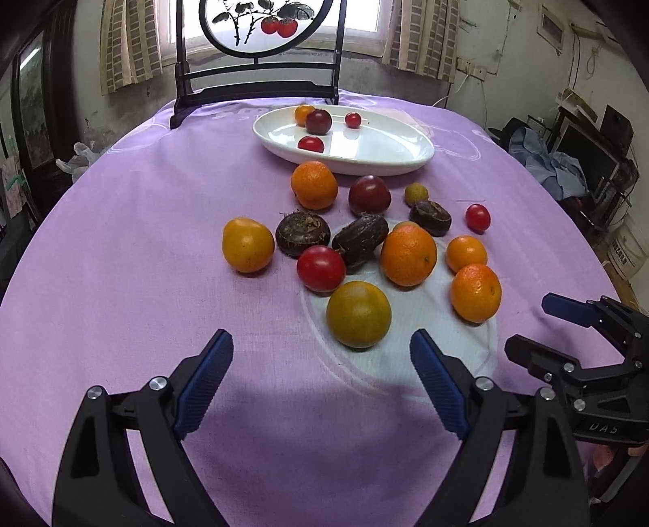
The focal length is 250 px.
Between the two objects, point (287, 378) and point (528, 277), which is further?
point (528, 277)

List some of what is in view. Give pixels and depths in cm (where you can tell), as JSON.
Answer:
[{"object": "big orange", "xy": [476, 292], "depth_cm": 14.5}, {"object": "round painted screen", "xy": [259, 24]}, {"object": "white oval plate", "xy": [410, 160]}, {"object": "lone red tomato", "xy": [477, 217], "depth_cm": 22.4}, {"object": "dark plum", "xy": [319, 121], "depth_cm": 32.3}]

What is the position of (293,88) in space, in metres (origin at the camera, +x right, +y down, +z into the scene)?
(-0.058, -0.383, 0.436)

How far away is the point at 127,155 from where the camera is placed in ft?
0.950

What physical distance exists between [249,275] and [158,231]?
0.359ft

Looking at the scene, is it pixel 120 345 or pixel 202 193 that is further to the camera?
pixel 202 193

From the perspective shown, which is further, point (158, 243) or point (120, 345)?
point (158, 243)

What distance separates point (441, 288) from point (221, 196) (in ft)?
0.732

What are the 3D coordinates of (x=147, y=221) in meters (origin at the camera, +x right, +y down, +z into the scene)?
(-0.173, -0.045, 0.203)

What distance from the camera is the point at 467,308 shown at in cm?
14.8

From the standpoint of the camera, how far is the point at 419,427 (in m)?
0.114

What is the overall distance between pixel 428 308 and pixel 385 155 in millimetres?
236

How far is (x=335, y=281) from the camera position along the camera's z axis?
0.526ft

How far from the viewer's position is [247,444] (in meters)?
0.104

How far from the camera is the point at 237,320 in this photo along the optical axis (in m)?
0.152

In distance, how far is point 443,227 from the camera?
8.35 inches

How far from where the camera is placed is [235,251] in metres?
0.159

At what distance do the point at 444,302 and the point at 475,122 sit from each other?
4.503ft
